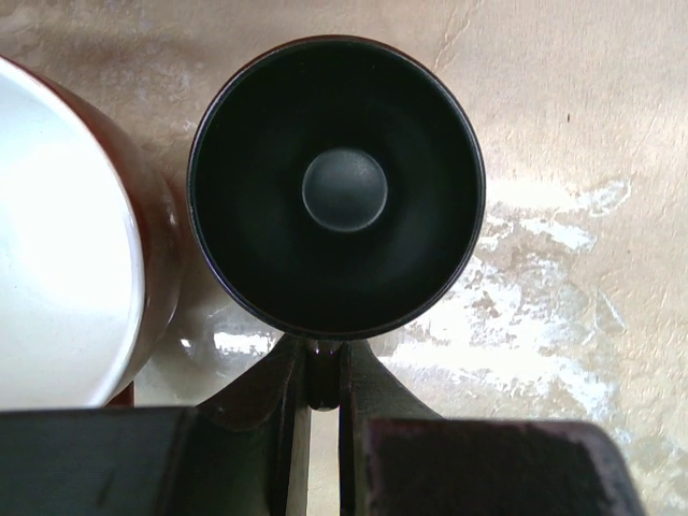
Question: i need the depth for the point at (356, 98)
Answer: 4.5 inches

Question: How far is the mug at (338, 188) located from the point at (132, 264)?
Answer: 2.7 inches

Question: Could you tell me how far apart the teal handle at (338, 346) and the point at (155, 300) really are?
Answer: This image doesn't seem to have a teal handle in it.

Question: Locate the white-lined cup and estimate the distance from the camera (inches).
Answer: (55, 237), 6.8 inches

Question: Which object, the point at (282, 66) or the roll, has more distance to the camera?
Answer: I don't see the roll anywhere in the frame.

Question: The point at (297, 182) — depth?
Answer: 5.5 inches

